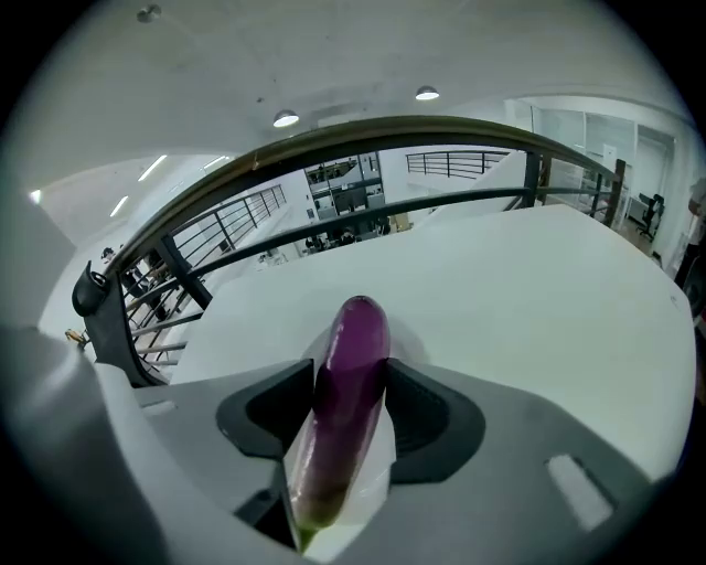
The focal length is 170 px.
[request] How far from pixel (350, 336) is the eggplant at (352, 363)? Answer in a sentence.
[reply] Between the eggplant at (352, 363) and pixel (350, 336), the distance is 1.8 centimeters.
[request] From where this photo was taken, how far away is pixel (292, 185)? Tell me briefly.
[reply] The depth at pixel (292, 185) is 598.8 centimeters.
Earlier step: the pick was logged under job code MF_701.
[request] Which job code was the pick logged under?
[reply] MF_701
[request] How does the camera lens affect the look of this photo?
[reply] It gives a wide fisheye view, with curved lines and dark corners.
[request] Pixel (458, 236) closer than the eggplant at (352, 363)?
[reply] no
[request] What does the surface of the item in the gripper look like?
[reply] It is smooth and glossy, with a few pale highlights.
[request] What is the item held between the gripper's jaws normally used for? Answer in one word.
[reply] Eating
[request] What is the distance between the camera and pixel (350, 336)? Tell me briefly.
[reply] Measured from the camera, pixel (350, 336) is 10.6 centimeters away.
